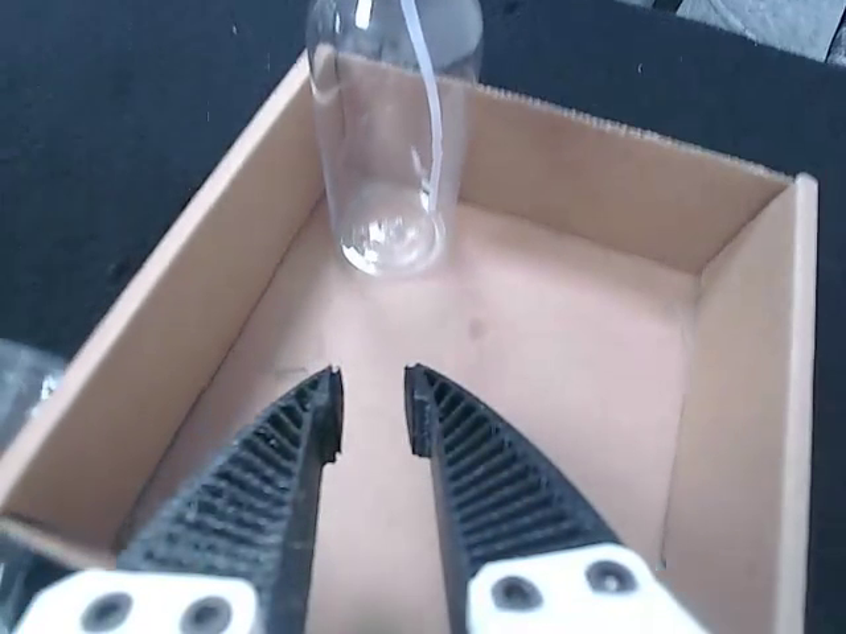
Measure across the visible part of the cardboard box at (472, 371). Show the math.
Real size ≈ 15.6 cm
Endpoints: (108, 314), (809, 424)
Size in the image = √((809 − 108)² + (424 − 314)²) = 710 px
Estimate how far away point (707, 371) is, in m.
0.175
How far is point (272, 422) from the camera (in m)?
0.107
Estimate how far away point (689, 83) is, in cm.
24.6
